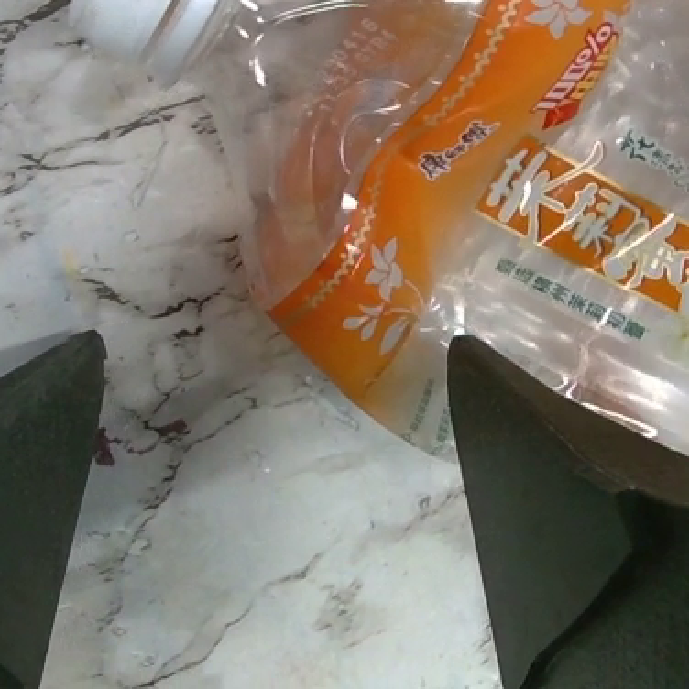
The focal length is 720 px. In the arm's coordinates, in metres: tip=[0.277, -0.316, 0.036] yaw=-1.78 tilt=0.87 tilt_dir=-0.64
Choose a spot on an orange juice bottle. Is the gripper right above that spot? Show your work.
Orange juice bottle: at (493, 129)
Spot straight below the gripper: (237, 334)
Offset right in the image ≈ 0.028 m
Offset up in the image ≈ 0.044 m
Image right, in the arm's axes = (cos(yaw), sin(yaw)) = (cos(-1.78), sin(-1.78)) = (-0.208, -0.978)
Image up, in the arm's axes = (-sin(yaw), cos(yaw)) = (0.978, -0.208)
Move = offset right × image right + offset up × image up = 0.028 × (-0.208, -0.978) + 0.044 × (0.978, -0.208) = (0.037, -0.037) m
Target = tip + move = (0.277, -0.316) + (0.037, -0.037) = (0.314, -0.353) m
Distance to move = √(0.037² + (-0.037)²) = 0.052 m
Lined up (within 0.02 m)? 0.052 ≥ 0.02, so no
